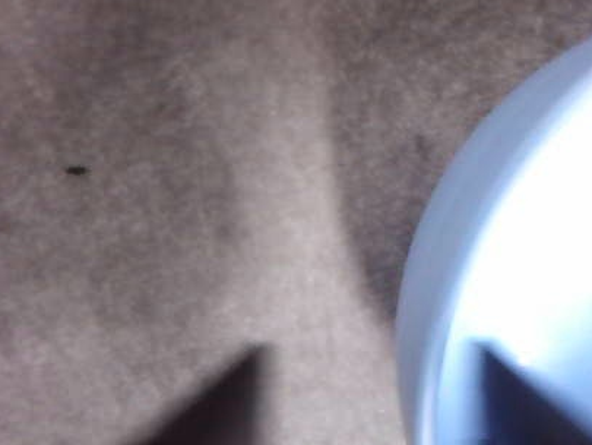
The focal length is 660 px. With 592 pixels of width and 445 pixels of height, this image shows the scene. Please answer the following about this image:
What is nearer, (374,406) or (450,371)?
(450,371)

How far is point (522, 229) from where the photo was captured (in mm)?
151

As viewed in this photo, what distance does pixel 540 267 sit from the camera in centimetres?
15.4

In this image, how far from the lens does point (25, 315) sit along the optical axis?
145 millimetres

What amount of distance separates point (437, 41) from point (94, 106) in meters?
0.074

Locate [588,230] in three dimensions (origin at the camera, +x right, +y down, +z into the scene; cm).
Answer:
(7.0, 0.2, 15.3)

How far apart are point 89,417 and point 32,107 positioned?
0.223 feet

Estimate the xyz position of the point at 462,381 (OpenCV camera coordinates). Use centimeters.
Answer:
(3.4, 3.3, 13.5)

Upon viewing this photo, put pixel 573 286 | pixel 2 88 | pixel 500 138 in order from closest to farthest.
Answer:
pixel 500 138
pixel 2 88
pixel 573 286

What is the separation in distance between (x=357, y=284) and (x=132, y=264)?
51 millimetres

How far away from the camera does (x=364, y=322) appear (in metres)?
0.161

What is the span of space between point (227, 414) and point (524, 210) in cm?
8.5

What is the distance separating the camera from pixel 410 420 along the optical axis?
0.106 meters

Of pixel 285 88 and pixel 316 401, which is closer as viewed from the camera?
pixel 285 88

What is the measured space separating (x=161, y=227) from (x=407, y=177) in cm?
5.6

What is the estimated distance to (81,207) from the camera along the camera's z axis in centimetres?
14.1

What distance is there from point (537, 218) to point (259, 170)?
65 mm

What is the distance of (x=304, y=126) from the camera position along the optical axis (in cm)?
14.5

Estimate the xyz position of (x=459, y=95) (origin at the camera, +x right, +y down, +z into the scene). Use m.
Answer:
(0.038, -0.029, 0.150)

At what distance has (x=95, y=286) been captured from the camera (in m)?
0.146

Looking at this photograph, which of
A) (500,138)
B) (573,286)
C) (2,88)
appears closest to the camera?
(500,138)

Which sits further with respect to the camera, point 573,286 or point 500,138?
point 573,286

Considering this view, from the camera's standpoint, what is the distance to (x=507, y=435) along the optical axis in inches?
3.93
